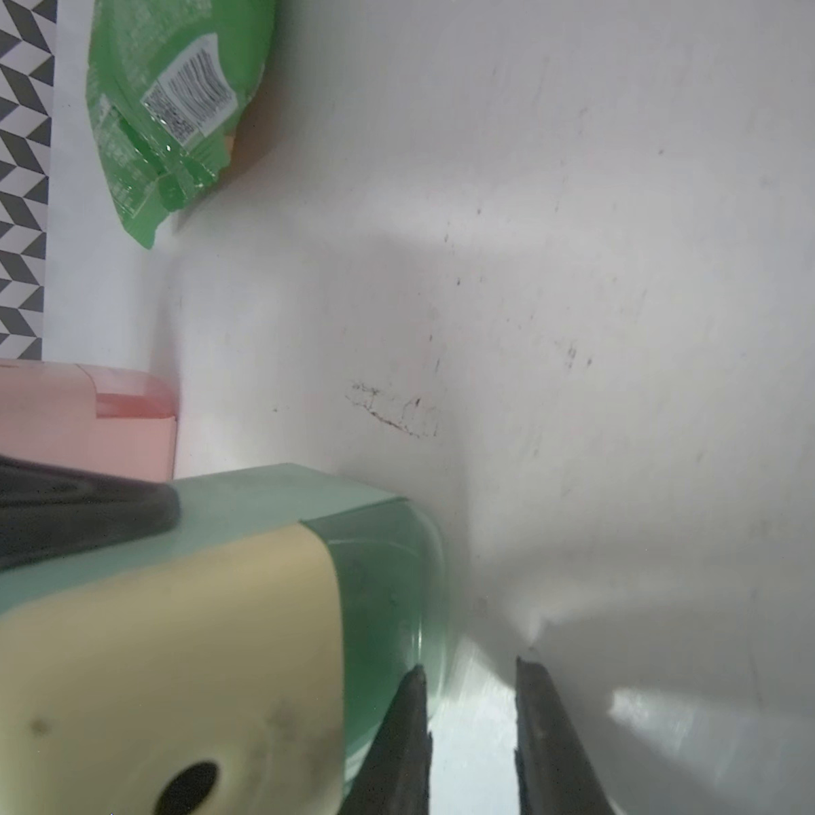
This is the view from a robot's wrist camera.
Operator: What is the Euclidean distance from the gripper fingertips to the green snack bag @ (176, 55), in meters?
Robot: Close to 0.187 meters.
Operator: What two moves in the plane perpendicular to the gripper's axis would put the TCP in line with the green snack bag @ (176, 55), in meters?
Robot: It's 0.087 meters left and 0.120 meters up.
